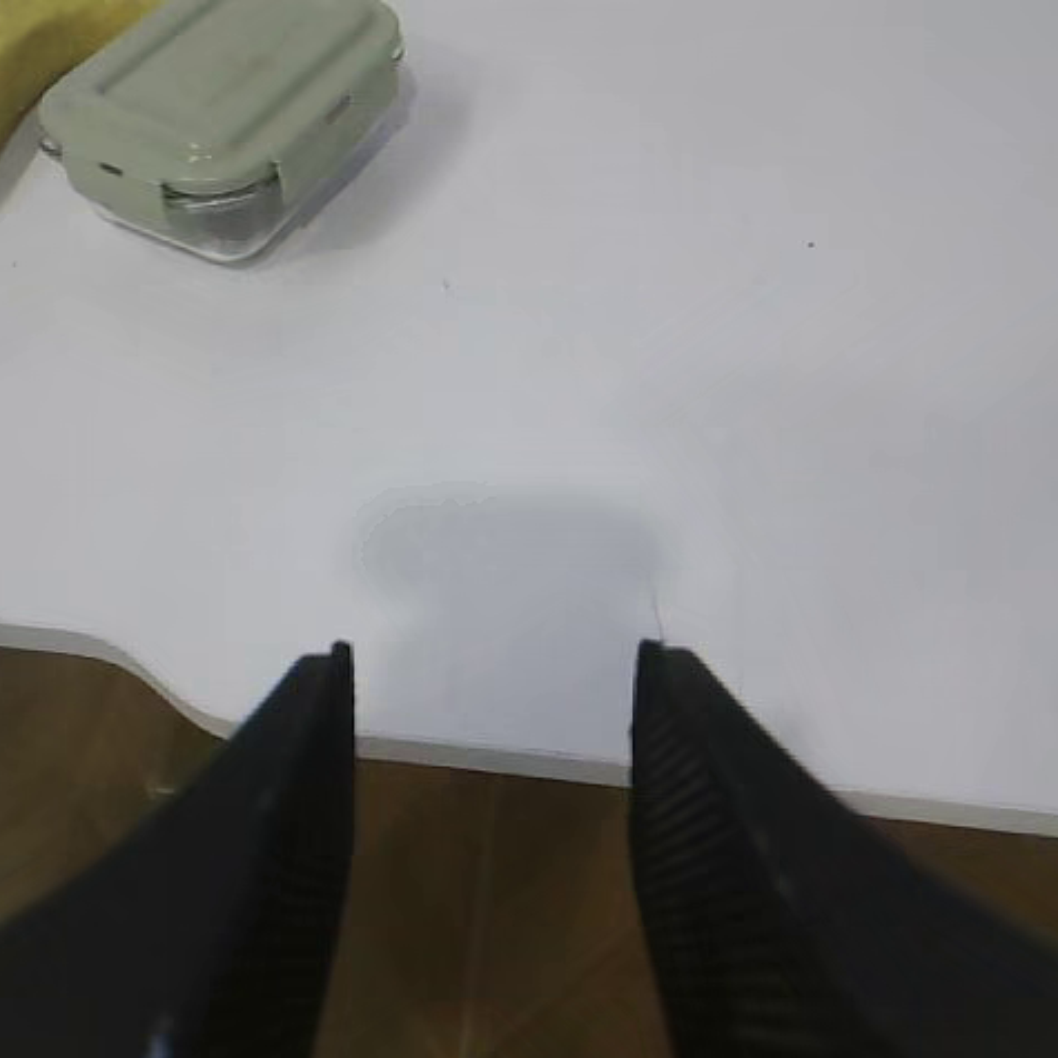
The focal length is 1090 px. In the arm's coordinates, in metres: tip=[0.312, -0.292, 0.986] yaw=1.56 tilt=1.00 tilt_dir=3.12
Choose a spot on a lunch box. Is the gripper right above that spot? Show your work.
Lunch box: at (219, 108)
Where the gripper would land: (468, 1006)
Error right in the image ≈ -0.094 m
Error up in the image ≈ 0.308 m
Image right, in the arm's axes = (cos(yaw), sin(yaw)) = (cos(1.56), sin(1.56)) = (0.011, 1.000)
Image up, in the arm's axes = (-sin(yaw), cos(yaw)) = (-1.000, 0.011)
Move = error right × image right + error up × image up = -0.094 × (0.011, 1.000) + 0.308 × (-1.000, 0.011) = (-0.309, -0.091) m
Target = tip + move = (0.312, -0.292) + (-0.309, -0.091) = (0.003, -0.383) m
Distance to move = √((-0.309)² + (-0.091)²) = 0.322 m
Lined up (within 0.02 m)? 0.322 ≥ 0.02, so no
